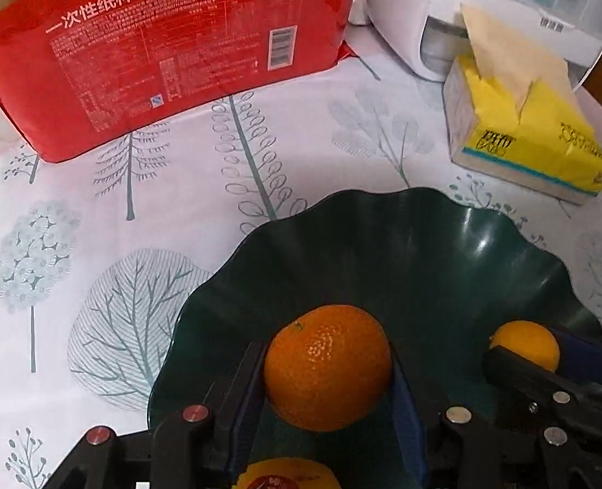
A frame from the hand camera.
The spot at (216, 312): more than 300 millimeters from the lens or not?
no
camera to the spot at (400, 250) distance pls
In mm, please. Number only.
169
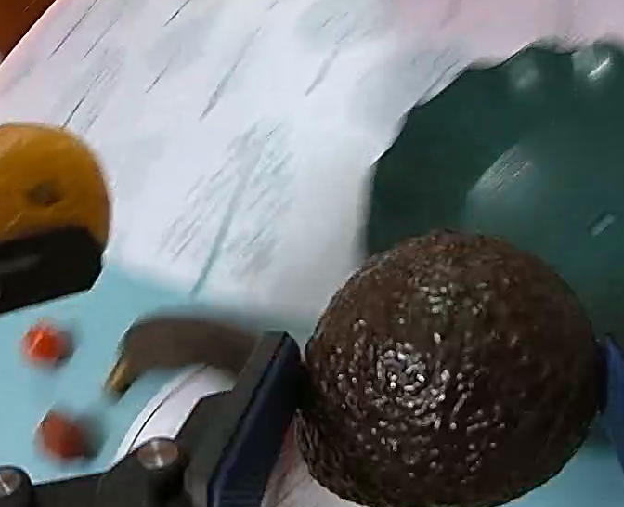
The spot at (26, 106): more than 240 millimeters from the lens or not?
yes
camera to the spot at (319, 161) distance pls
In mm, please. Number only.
355
